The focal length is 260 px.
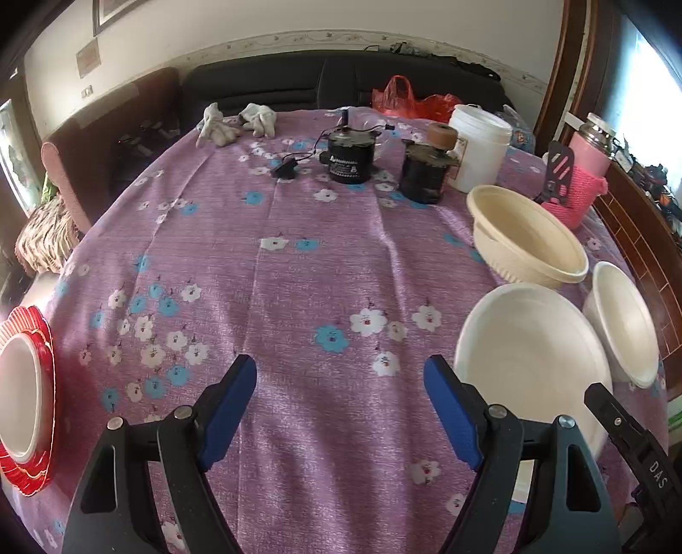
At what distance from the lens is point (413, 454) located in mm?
141

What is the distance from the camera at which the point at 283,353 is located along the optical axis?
0.181 meters

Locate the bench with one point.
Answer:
[324,264]

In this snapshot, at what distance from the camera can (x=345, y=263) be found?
22.9 centimetres

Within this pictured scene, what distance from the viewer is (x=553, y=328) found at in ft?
0.507

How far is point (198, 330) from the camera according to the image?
0.187 metres

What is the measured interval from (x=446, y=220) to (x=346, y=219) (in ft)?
0.372

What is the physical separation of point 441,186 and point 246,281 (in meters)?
0.233

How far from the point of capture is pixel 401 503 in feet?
0.392

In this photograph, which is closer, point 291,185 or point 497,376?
point 497,376

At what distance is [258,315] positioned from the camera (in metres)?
0.197

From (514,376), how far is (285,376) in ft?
0.572

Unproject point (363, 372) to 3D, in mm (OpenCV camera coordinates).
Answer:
(16, 59, 174)

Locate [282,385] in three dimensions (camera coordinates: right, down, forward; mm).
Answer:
(-39, 67, 166)

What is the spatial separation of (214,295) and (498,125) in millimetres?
394

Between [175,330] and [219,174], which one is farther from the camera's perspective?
[219,174]

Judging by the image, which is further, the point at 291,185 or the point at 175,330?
the point at 291,185

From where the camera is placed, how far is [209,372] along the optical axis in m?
0.169
